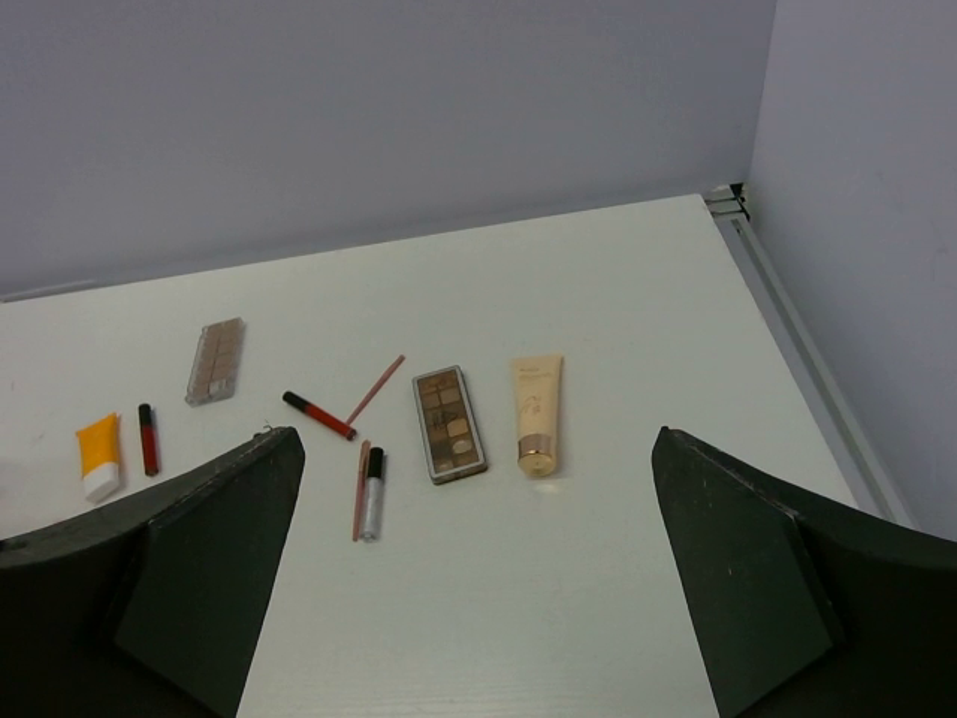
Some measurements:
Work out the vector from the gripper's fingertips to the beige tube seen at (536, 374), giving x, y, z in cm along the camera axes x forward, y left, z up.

(42.4, -6.1, 0.4)

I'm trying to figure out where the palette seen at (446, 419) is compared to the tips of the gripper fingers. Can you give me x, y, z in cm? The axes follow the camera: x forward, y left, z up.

(41.8, 2.6, -3.9)

